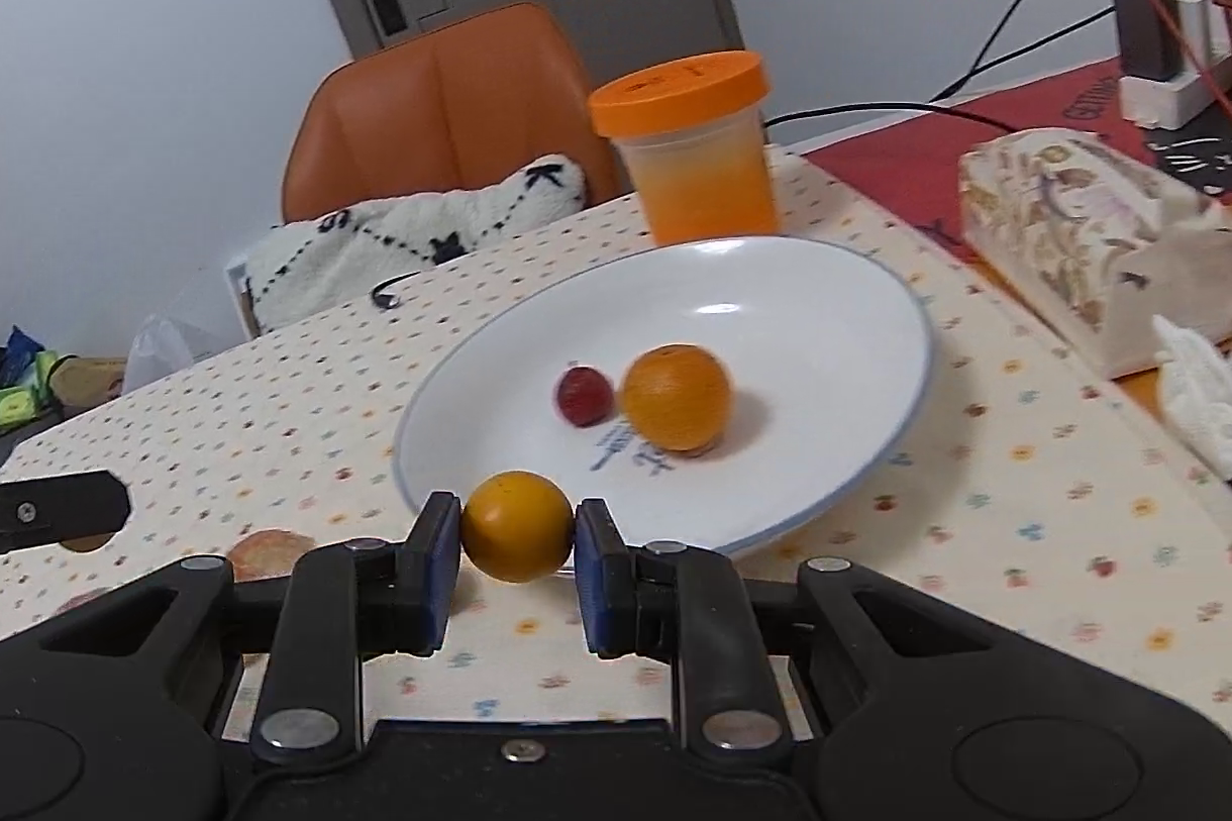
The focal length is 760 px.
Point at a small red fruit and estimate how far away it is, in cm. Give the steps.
Pixel: (582, 391)
Edge pixels: (563, 375), (606, 418)
Size in the image = sqrt((606 - 563)^2 + (418 - 375)^2) = 61 px
Actual size ≈ 2.5 cm
Depth = focal length * actual size / size in the image = 760 * 2.5 / 61 = 31.1 cm
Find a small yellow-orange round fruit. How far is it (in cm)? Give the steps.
Pixel: (514, 519)
Edge pixels: (516, 471), (516, 582)
Size in the image = 582 - 471 = 111 px
Actual size ≈ 2.0 cm
Depth = focal length * actual size / size in the image = 760 * 2.0 / 111 = 13.7 cm
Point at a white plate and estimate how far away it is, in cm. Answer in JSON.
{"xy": [823, 341], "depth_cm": 28.2}
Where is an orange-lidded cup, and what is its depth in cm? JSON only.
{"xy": [683, 122], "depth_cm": 36.0}
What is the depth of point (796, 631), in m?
0.084
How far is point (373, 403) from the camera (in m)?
0.406
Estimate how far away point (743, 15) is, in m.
1.570
